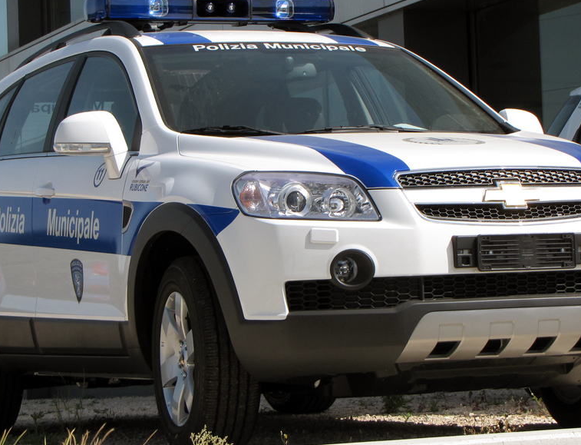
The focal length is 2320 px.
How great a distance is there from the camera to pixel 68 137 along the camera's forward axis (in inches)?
394

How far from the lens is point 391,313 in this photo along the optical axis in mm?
8328

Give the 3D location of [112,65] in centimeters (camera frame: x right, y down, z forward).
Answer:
(-87, -76, 1131)

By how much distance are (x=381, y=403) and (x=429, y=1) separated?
1016cm

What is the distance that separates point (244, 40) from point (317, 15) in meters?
2.00

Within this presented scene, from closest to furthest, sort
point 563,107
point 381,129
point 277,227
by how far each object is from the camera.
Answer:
point 277,227
point 381,129
point 563,107

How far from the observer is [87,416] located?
1558 cm

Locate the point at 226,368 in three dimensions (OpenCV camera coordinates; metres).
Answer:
(-0.24, 0.55, 8.80)

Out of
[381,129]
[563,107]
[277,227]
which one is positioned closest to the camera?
[277,227]

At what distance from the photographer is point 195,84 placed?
1063cm

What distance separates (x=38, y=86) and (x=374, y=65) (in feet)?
7.13

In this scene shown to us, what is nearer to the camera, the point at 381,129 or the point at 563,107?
the point at 381,129

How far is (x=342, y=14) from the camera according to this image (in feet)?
88.0

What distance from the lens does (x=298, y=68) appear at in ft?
36.6

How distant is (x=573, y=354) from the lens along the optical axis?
912 cm

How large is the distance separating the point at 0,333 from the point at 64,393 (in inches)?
671

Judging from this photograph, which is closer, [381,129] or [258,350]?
[258,350]

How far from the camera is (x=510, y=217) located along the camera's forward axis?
870cm

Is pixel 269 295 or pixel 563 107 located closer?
pixel 269 295

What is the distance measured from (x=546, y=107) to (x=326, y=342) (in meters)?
15.9

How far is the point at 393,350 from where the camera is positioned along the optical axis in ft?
27.6

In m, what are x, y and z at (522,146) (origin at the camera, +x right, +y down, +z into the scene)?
(0.96, -0.31, 9.59)

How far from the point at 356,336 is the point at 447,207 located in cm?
63
